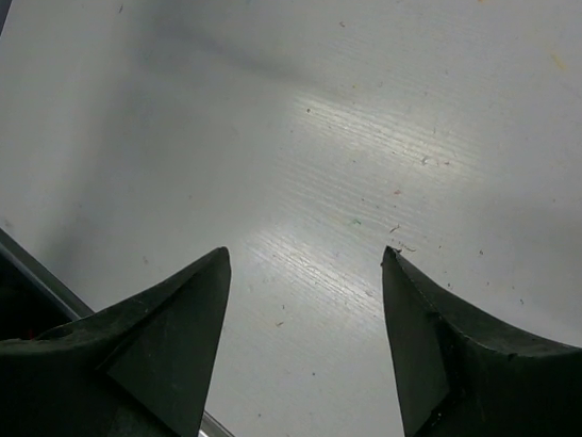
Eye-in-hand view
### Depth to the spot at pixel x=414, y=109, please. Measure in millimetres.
About 307 mm.

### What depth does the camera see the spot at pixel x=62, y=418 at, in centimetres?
About 6.0 cm.

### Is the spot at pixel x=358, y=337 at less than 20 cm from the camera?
No.

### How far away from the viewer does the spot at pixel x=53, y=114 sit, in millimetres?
About 523 mm.

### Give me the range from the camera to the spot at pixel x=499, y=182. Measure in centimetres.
About 27.5 cm.

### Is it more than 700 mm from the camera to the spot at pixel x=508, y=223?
No.

